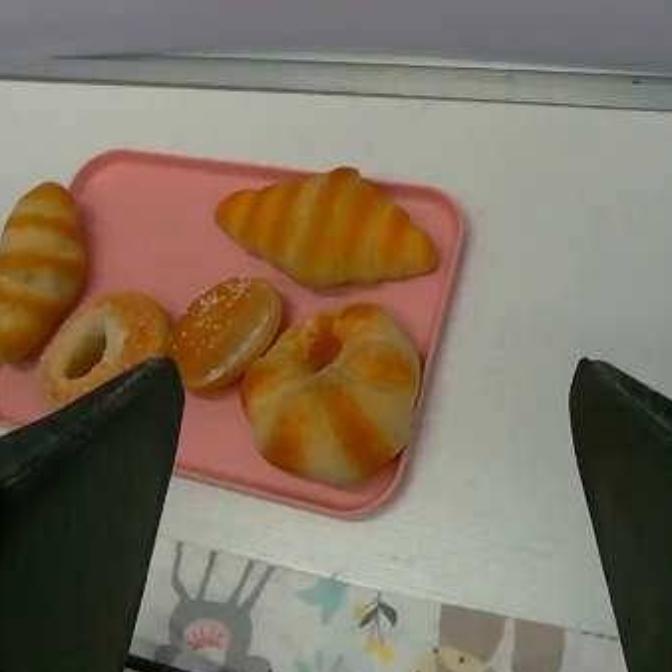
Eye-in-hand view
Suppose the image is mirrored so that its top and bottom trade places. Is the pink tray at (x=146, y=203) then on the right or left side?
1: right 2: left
2: left
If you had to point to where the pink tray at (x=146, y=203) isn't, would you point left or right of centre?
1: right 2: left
1: right
